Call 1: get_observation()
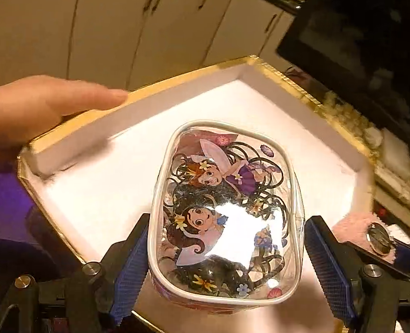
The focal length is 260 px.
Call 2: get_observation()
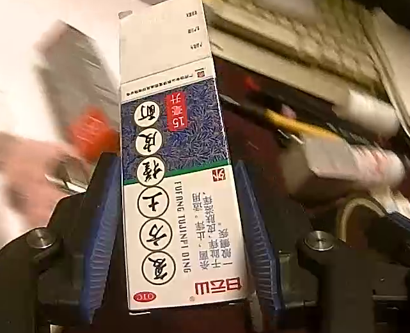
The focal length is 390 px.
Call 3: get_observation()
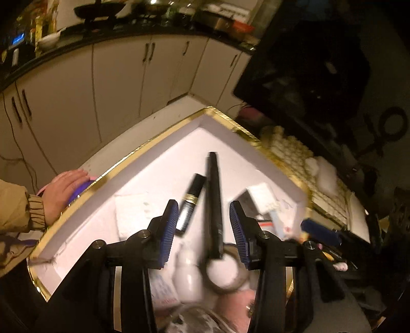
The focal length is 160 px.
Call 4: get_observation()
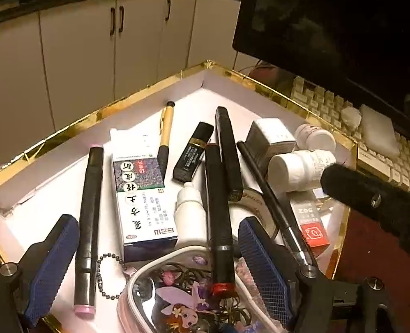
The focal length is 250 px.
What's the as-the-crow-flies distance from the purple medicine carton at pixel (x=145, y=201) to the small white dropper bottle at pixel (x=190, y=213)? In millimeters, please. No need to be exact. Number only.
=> 34
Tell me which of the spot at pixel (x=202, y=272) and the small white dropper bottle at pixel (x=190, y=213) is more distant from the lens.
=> small white dropper bottle at pixel (x=190, y=213)
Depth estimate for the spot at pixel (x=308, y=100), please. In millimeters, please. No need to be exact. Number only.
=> 346
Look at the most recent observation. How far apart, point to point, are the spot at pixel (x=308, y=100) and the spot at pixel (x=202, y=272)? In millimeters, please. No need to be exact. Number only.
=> 300
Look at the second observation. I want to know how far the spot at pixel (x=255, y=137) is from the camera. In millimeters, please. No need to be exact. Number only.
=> 303
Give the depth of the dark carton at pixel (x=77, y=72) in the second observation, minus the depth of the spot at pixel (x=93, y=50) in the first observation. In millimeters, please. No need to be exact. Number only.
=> -638
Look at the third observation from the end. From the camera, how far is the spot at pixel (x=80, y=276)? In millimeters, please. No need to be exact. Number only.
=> 78
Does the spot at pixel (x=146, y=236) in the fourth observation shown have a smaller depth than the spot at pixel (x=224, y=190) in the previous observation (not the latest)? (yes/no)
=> yes
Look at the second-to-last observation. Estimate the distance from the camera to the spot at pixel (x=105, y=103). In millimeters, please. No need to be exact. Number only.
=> 729
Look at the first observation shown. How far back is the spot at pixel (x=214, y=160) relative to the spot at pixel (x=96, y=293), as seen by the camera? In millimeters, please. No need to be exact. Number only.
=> 55
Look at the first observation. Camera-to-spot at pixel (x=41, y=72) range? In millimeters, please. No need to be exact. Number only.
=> 708
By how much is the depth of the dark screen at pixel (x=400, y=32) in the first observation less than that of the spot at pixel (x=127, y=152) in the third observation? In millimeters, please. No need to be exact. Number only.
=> 747
